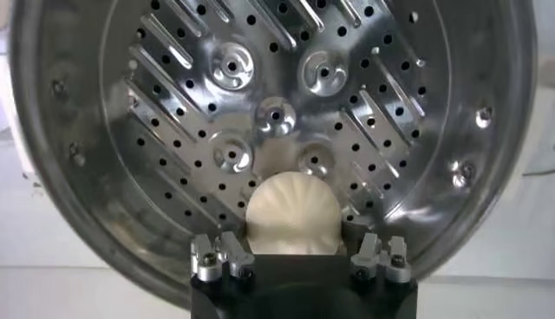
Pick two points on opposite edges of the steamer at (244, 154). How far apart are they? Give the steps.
Physical size ≈ 30.1 cm
Edge pixels: (29, 154), (519, 154)
Size in pixels = 519 - 29 = 490 px
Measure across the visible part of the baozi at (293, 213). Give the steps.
Physical size ≈ 8.0 cm
Edge pixels: (245, 213), (342, 213)
Size in pixels = 342 - 245 = 97 px
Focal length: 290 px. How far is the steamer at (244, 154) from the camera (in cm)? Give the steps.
Distance from the camera = focal length * physical size / size in pixels = 290 * 30.1 / 490 = 17.8 cm
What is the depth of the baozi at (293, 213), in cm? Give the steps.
Distance from the camera = focal length * physical size / size in pixels = 290 * 8.0 / 97 = 23.9 cm
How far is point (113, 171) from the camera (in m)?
0.243
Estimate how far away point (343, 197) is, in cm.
26.6
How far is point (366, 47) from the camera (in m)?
0.217
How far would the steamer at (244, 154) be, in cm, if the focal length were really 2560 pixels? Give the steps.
Distance from the camera = focal length * physical size / size in pixels = 2560 * 30.1 / 490 = 157.3 cm
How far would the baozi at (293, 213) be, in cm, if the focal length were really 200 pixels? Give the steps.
Distance from the camera = focal length * physical size / size in pixels = 200 * 8.0 / 97 = 16.5 cm
